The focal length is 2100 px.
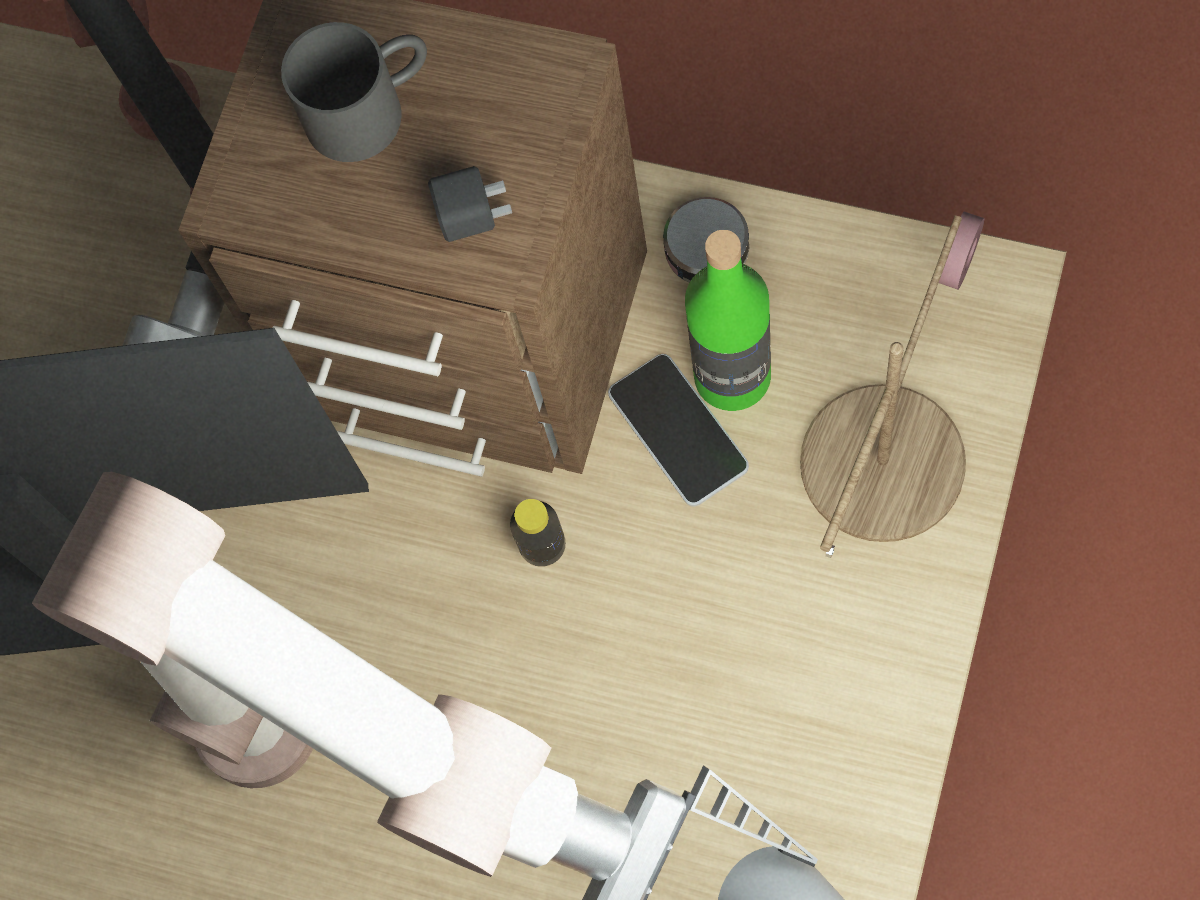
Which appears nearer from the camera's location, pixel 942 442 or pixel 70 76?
pixel 942 442

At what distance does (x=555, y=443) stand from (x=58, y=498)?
467 mm

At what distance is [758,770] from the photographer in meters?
1.93

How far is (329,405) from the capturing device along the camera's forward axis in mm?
2018

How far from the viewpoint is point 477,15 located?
1755mm

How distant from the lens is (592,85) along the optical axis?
172.3 centimetres

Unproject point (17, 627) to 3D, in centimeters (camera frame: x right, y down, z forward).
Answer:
(-56.4, 17.2, 203.2)

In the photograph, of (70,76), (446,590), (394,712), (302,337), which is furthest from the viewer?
(70,76)

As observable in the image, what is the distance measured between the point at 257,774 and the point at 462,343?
0.48 meters

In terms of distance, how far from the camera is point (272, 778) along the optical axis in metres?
1.94

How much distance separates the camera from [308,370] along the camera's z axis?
1.93 meters

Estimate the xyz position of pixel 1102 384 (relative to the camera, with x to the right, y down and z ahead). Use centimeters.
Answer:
(69.4, -9.0, 290.1)

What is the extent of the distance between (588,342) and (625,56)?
4.302 feet

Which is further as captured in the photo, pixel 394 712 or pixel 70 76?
pixel 70 76

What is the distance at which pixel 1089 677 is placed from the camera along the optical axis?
2768 millimetres

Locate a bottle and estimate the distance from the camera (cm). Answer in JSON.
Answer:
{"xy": [537, 532], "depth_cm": 194.2}

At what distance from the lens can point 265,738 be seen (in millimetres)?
1914

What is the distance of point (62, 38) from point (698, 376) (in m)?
0.81
